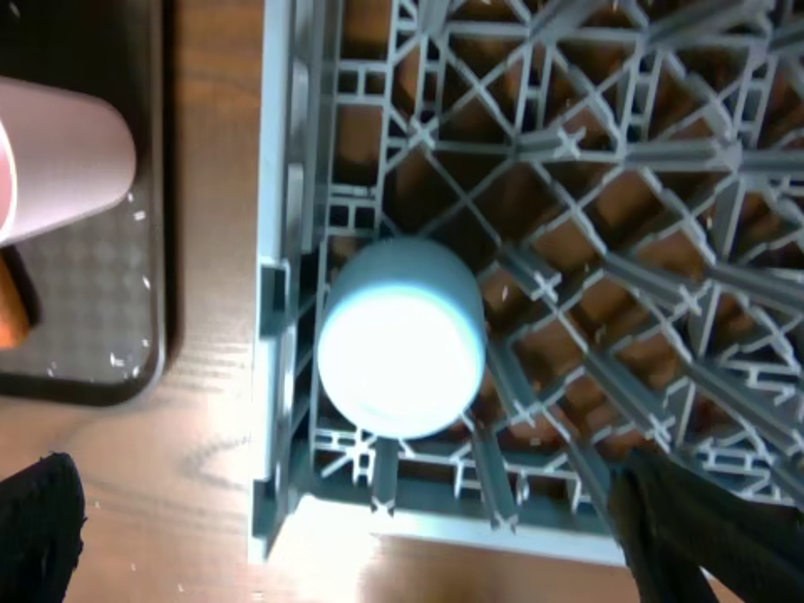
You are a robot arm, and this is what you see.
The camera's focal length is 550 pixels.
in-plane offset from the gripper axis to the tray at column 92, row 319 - Left by 6.0 inches, down by 3.1 inches
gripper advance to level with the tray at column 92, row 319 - 8.9 inches
